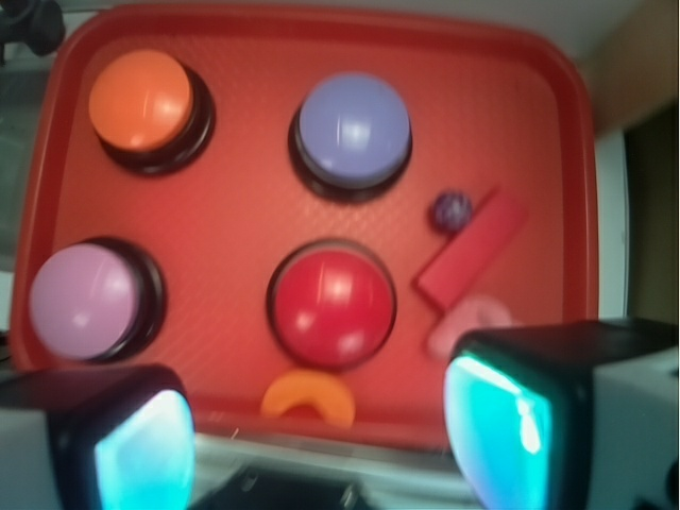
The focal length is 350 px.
In camera coordinates, pixel 570,22 has a depth of 9.4 in.
From the viewpoint of this photo, pixel 271,307 is 8.9 in away.
From the viewpoint of this photo, pixel 344,190 is 9.1 in away.
When pixel 105,354 and pixel 441,136 are compared by camera distance, the farther is pixel 441,136.
